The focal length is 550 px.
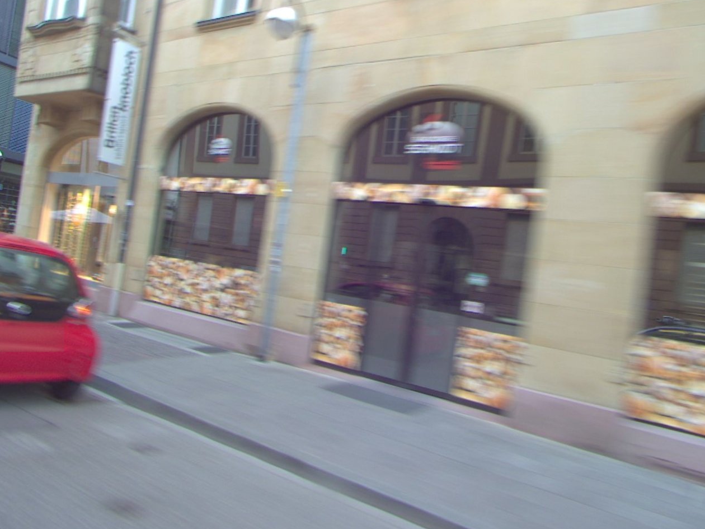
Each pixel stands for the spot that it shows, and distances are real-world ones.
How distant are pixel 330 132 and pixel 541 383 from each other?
4266mm

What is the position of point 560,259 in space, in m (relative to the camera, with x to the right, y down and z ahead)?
(2.20, -0.05, 5.74)

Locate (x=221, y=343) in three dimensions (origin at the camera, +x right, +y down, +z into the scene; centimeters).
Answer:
(-201, 117, 857)

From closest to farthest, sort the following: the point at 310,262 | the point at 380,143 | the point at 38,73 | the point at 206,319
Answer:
the point at 310,262
the point at 206,319
the point at 380,143
the point at 38,73

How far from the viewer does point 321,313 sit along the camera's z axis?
308 inches

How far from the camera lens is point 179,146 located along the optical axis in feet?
34.6

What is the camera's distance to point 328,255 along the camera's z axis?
7764 mm

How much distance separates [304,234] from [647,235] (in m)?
4.40

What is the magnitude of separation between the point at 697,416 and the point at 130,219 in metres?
9.21

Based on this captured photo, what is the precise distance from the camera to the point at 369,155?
1083 cm

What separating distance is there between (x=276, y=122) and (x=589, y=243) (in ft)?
16.1

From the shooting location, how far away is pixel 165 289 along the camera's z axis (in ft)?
32.6

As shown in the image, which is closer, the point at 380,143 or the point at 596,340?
the point at 596,340

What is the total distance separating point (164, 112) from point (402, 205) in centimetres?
538

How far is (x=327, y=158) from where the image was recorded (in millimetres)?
7750

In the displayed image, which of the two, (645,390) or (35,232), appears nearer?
(645,390)

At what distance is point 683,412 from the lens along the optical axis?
16.8 ft

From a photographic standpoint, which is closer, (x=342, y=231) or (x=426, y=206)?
(x=426, y=206)

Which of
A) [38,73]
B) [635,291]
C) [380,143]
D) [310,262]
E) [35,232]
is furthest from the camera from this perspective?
[35,232]

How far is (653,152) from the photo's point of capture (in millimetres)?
5311

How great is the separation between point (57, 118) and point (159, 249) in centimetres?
404

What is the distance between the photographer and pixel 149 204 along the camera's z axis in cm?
1018

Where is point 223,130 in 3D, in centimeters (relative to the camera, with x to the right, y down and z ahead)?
(-247, -249, 1079)
